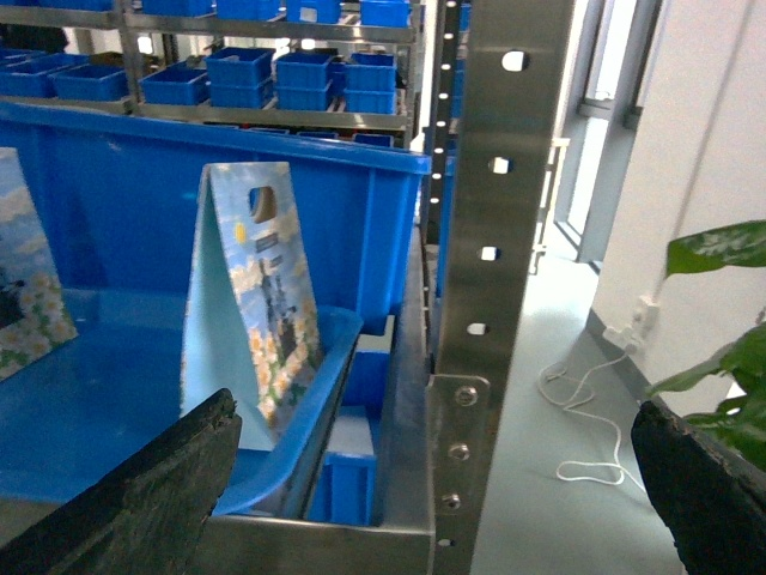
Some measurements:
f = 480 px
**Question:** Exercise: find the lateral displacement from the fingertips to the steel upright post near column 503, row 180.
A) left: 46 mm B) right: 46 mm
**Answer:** B

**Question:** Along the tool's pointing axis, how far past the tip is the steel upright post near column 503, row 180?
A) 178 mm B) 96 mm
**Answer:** A

